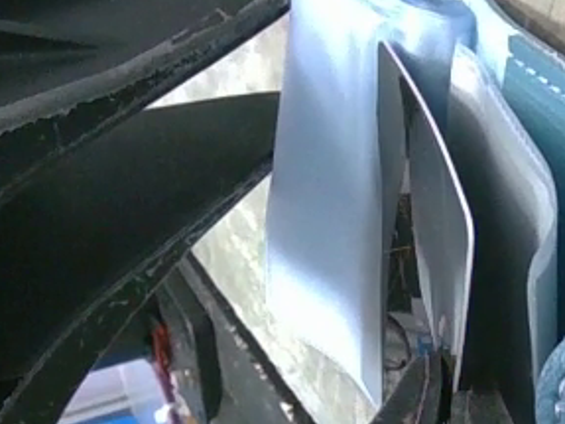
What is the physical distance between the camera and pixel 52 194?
8.34 inches

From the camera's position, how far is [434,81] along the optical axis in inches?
5.30

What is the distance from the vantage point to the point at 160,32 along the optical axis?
0.18m

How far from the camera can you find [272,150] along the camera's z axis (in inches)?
8.08

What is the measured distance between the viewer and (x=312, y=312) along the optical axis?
0.651 feet

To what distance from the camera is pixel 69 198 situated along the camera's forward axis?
21.0 centimetres

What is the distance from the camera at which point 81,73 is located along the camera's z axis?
174mm

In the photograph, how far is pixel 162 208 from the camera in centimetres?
20.4

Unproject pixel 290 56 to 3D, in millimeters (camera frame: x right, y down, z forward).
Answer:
(2, -31, 178)

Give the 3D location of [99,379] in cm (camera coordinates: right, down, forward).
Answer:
(-14.2, 13.5, 72.9)

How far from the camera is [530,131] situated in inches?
4.63

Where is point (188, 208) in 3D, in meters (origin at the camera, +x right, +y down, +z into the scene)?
(-0.020, -0.001, 0.202)
